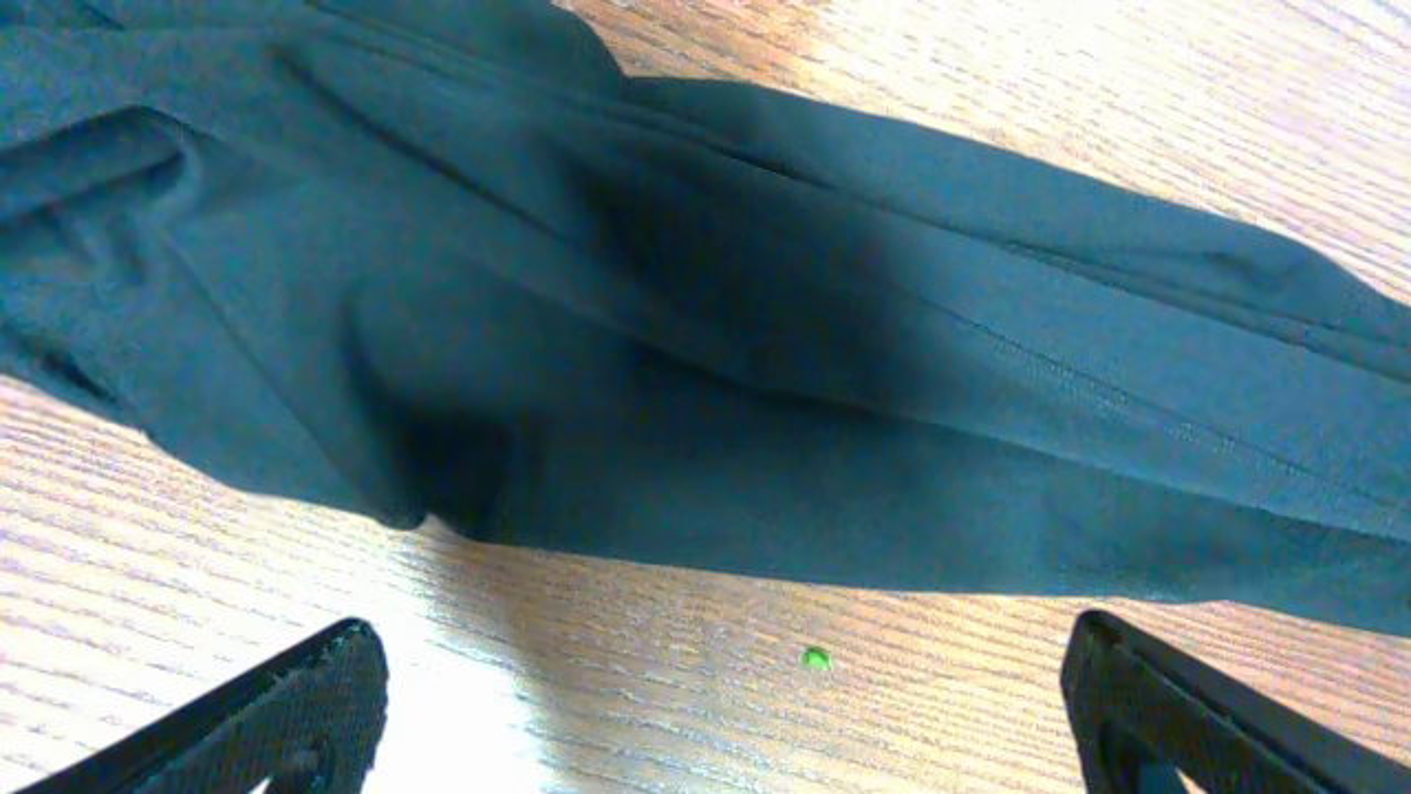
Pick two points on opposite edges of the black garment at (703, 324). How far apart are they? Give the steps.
True span ≈ 14.8 cm
Endpoints: (673, 562), (735, 86)
Span in pixels = √((735 − 673)² + (562 − 86)²) = 480 px
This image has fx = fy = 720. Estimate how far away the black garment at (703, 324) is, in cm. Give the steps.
Depth = focal length × true span ÷ span in pixels = 720 × 14.8 ÷ 480 = 22.2 cm
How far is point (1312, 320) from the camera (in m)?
0.25
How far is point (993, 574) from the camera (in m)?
0.22
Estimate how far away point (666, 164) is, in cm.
21.1
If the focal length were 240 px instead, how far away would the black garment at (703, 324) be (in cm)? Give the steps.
Depth = focal length × true span ÷ span in pixels = 240 × 14.8 ÷ 480 = 7.4 cm
